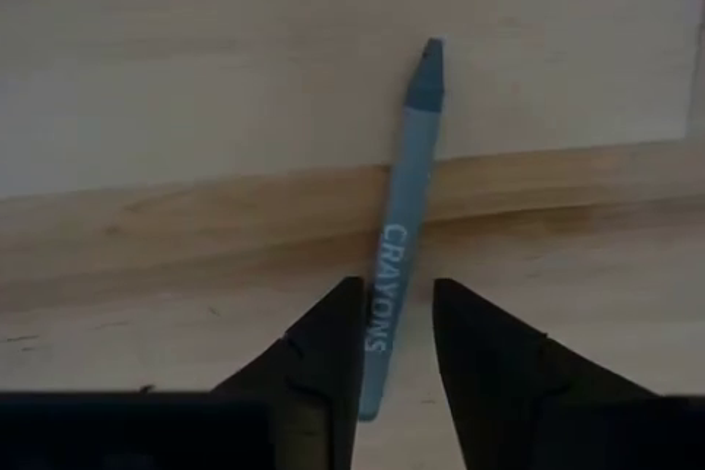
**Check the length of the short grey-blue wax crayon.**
9.5 cm.

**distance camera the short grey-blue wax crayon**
10.5 cm.

